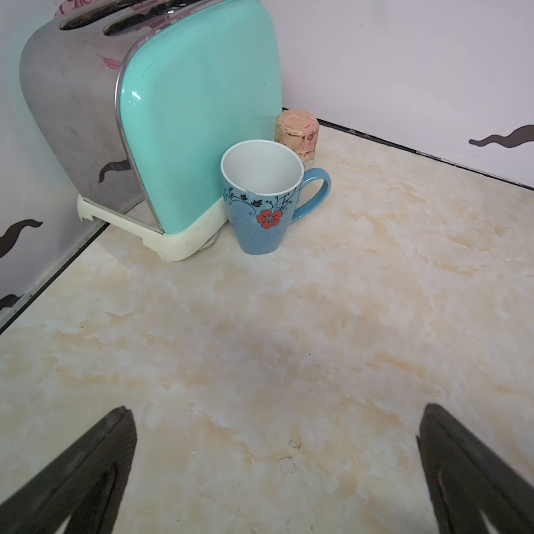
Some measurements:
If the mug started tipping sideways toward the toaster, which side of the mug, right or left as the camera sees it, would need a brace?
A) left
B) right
A
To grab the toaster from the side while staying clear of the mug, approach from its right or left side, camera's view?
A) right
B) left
B
